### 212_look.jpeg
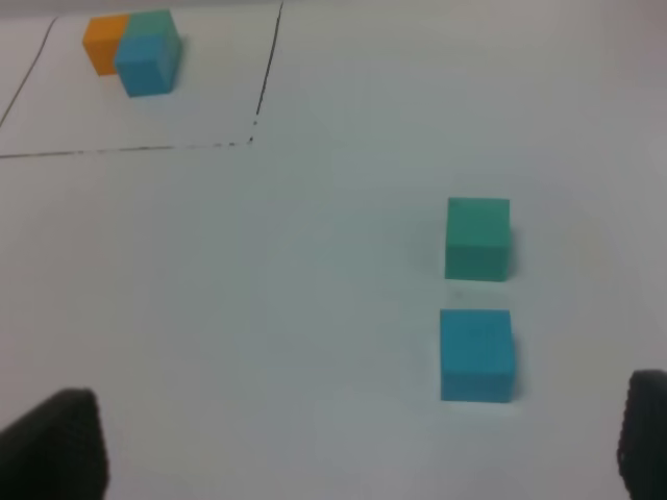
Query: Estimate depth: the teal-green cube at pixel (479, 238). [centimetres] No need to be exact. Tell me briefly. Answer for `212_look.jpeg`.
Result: 40 centimeters from the camera.
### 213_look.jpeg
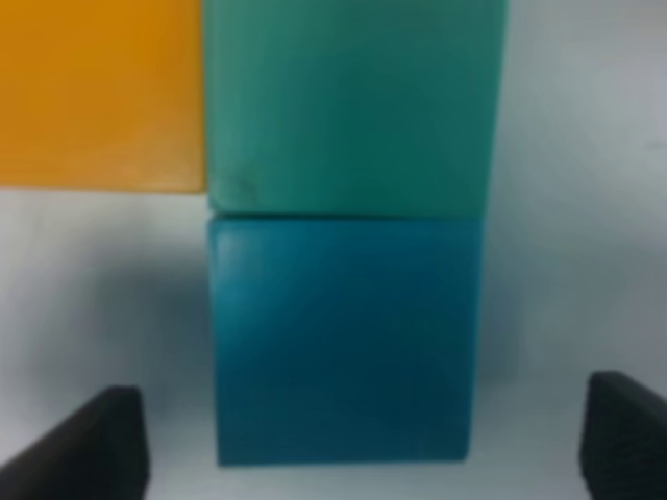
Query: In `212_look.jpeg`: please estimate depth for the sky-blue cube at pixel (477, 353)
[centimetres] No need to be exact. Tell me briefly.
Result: Somewhere near 35 centimeters.
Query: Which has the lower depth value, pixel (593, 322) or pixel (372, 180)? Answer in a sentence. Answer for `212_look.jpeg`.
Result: The nearer one is pixel (593, 322).
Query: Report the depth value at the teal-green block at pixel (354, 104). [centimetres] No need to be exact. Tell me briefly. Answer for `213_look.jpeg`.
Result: Somewhere near 9 centimeters.
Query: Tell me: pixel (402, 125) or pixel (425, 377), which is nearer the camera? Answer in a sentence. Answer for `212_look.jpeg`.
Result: Pixel (425, 377) is nearer.
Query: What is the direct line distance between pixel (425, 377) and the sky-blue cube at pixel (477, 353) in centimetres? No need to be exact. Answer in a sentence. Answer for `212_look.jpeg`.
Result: It comes to 5 centimeters.
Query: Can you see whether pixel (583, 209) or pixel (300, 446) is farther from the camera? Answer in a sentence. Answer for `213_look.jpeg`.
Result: Pixel (583, 209) is further away.
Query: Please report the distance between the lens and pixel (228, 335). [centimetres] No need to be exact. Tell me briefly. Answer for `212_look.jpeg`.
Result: Roughly 42 centimeters from the viewpoint.
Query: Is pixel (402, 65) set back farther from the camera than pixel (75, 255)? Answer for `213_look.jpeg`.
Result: nope
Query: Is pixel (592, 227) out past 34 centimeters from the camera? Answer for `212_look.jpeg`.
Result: yep
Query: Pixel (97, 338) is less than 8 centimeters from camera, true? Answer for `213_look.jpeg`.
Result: nope
